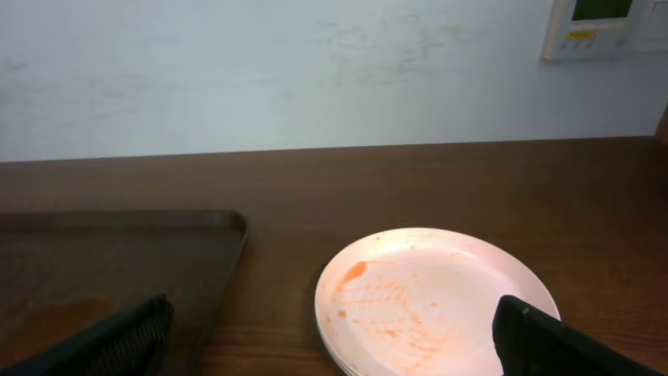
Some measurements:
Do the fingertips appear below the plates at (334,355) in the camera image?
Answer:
No.
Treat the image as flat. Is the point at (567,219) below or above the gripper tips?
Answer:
Above.
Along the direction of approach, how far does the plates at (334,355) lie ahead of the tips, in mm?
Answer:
Roughly 101 mm.
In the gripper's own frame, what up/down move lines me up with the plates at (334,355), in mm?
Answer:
Down by 143 mm.
